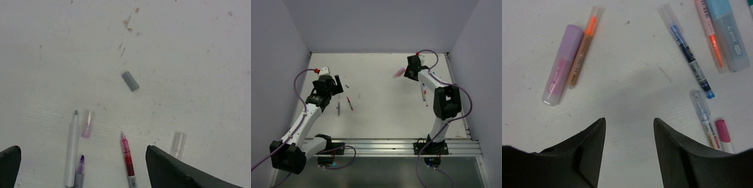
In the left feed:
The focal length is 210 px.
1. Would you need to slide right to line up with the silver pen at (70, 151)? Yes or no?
No
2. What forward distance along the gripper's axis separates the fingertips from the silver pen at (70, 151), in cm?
8.0 cm
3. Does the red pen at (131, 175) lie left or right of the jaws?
Right
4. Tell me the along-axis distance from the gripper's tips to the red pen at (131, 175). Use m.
0.055 m
